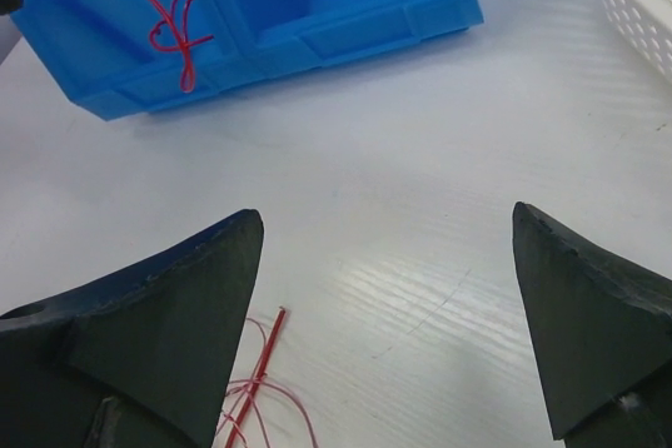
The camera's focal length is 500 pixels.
Quick check: fingertips to the white perforated basket at (651, 15), along the approach axis, how far?
A: 4.8 cm
B: 8.3 cm
C: 2.8 cm
D: 14.3 cm
B
